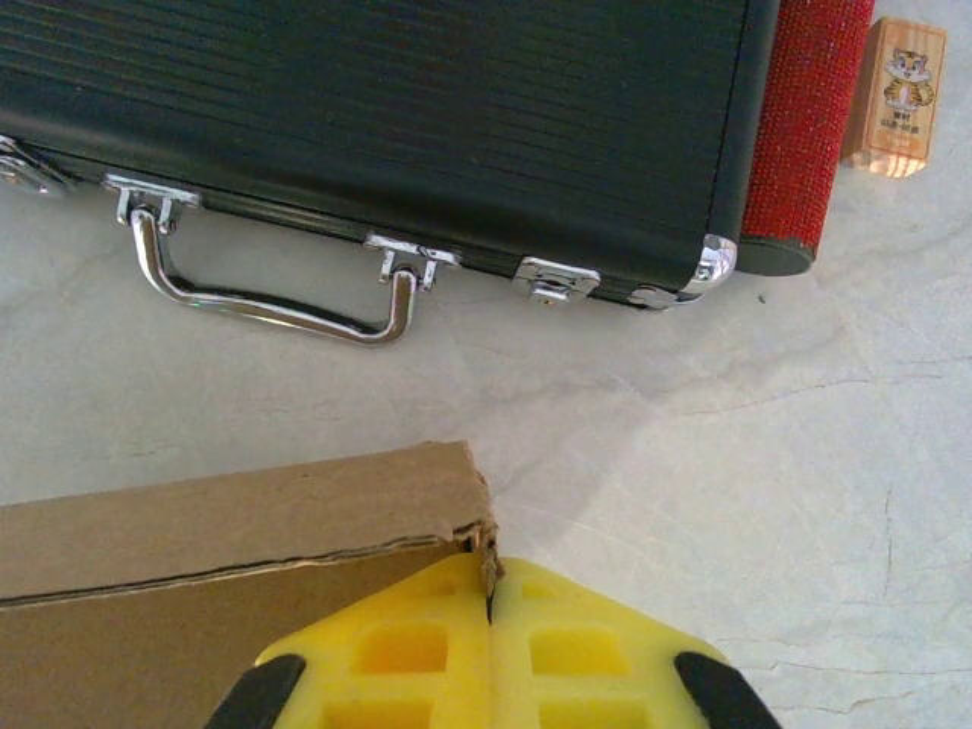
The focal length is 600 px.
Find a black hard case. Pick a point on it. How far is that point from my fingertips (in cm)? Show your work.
Where the fingertips would meet: at (488, 591), depth ≈ 9.3 cm
Black hard case: at (574, 132), depth ≈ 18.1 cm
Forward = object depth − fingertip depth = 18.1 − 9.3 = 8.8 cm
Right of the fingertips ≈ 2.8 cm
Down from the fingertips ≈ -10.6 cm
Total distance = √(forward² + right² + down²) = √(8.8² + 2.8² + (-10.6)²) = 14.1 cm
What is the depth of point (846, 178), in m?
0.254
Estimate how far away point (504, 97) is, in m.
0.181
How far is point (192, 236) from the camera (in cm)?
23.7
